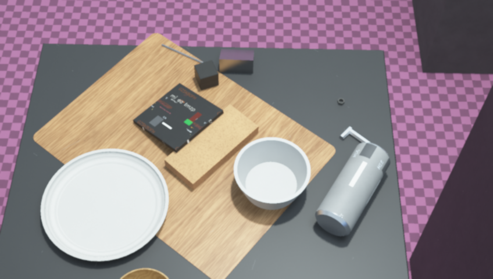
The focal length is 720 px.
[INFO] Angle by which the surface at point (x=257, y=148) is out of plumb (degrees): 16
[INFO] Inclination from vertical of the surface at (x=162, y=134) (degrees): 79
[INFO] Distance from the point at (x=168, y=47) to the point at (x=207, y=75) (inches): 4
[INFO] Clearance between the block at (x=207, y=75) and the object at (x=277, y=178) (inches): 6
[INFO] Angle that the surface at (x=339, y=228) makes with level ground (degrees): 90
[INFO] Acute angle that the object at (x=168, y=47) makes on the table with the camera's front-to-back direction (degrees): 62
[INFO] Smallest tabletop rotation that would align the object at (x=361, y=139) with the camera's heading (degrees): 48
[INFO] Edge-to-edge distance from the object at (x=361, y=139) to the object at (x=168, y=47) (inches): 10
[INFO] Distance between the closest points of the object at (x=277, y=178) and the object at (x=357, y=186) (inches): 1
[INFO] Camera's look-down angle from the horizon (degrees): 57
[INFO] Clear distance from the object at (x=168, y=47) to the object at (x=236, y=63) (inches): 1
